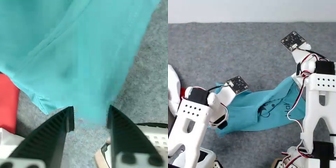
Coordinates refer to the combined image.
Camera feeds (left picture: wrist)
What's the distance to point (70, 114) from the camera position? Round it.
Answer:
The depth is 12 centimetres.
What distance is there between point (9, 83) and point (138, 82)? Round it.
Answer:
Around 16 centimetres.
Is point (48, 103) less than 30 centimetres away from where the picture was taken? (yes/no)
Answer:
Yes
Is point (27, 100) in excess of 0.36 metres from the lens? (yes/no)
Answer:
No
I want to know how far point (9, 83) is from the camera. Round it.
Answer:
Close to 18 centimetres.
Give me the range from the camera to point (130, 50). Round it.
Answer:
Maybe 18 centimetres.
